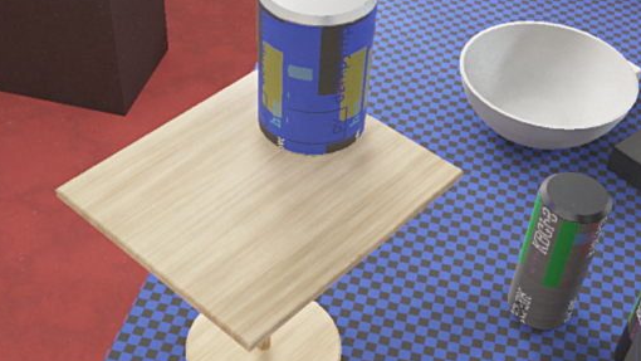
Q1. From the camera, how far is the bowl near 547,83?
A: 97.6 centimeters B: 48.4 centimeters
A1. A: 97.6 centimeters

Q2. Please identify which of point 368,135 and point 627,24 is nearest the camera.
A: point 627,24 B: point 368,135
A2. B: point 368,135

Q3. What's the distance to the can near 314,54 from the camera position?
A: 11.7 centimeters B: 55.1 centimeters C: 25.4 centimeters D: 5.4 centimeters
A3. B: 55.1 centimeters

